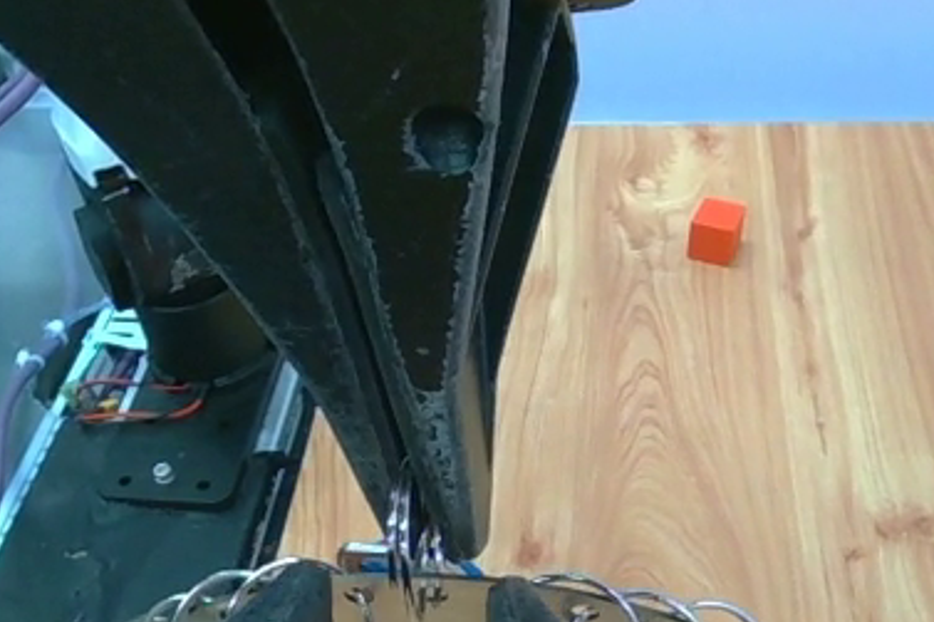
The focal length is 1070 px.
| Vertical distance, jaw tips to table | 270 mm |
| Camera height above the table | 395 mm |
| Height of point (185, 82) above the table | 344 mm |
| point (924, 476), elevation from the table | 0 mm |
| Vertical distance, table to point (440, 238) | 322 mm |
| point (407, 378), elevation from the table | 301 mm |
